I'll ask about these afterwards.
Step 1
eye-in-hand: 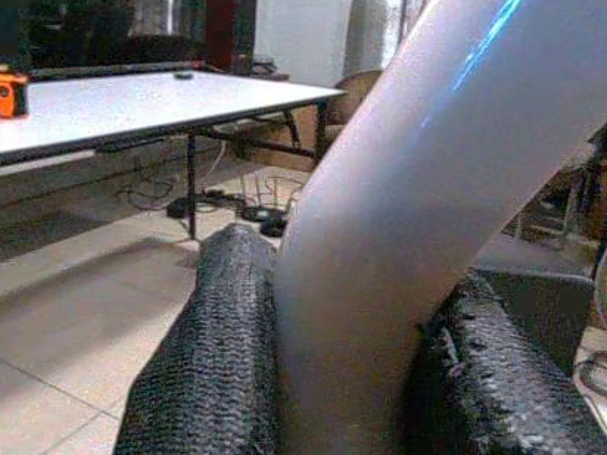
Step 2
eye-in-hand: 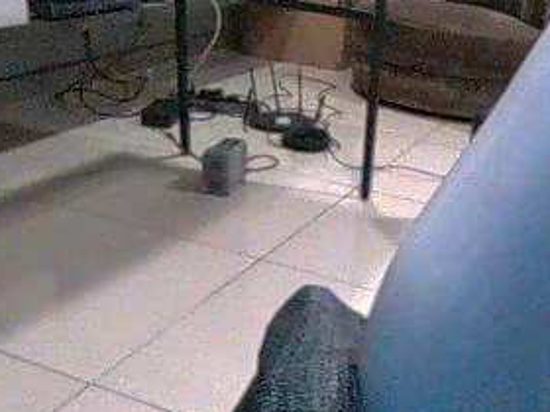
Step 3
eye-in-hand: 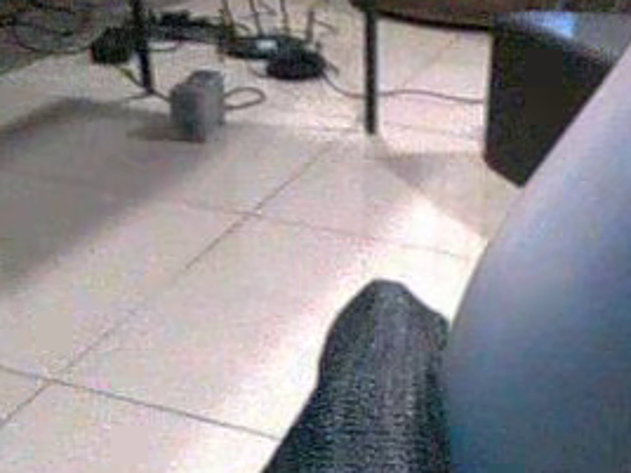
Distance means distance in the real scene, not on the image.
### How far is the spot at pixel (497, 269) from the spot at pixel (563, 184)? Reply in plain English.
1.0 centimetres or so.

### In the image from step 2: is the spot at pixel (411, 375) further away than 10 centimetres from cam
no

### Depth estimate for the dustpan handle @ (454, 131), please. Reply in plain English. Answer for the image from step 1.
6.7 centimetres or so.

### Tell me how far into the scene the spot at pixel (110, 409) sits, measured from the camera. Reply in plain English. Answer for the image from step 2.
Estimated at 116.1 centimetres.

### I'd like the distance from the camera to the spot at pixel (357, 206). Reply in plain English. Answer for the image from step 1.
Estimated at 7.1 centimetres.

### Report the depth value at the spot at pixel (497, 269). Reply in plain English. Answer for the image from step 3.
8.0 centimetres.

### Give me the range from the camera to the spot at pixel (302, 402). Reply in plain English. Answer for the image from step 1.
8.0 centimetres or so.

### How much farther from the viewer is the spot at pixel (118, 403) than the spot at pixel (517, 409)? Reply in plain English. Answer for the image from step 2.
The spot at pixel (118, 403) sits 111.2 centimetres further back.

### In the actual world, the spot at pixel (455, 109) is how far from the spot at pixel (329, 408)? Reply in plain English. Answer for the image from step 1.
Approximately 4.1 centimetres.

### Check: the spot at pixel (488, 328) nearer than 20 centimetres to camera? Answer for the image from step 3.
yes

